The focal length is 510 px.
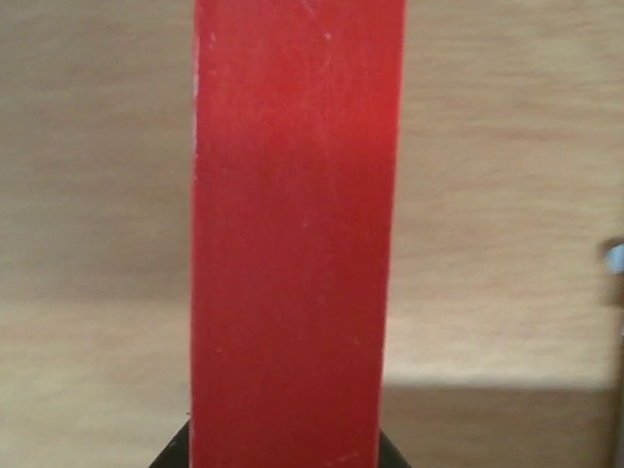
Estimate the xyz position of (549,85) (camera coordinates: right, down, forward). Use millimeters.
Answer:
(61, -38, 136)

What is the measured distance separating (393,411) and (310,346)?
92mm

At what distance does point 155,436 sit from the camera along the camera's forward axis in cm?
14.0

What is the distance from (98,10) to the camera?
12.8 cm

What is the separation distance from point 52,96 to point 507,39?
119 millimetres

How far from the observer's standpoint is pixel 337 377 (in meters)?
0.063

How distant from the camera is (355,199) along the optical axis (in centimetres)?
6.1

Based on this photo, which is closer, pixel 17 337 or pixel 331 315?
pixel 331 315

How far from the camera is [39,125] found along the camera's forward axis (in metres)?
0.130

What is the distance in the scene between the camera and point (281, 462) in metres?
0.063

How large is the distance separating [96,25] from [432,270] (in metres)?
0.110

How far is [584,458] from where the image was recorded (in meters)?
0.148

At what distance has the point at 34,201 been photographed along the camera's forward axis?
0.132 metres

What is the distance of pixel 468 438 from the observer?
145mm

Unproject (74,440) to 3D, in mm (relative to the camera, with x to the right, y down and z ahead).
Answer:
(-69, 60, 139)

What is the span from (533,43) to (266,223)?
108 mm

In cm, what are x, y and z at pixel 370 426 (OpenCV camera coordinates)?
(0.7, 2.5, 6.4)

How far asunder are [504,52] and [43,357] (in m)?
0.150

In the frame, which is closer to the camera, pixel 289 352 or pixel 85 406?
pixel 289 352

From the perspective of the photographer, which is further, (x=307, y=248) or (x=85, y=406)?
(x=85, y=406)

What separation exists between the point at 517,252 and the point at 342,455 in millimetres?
95
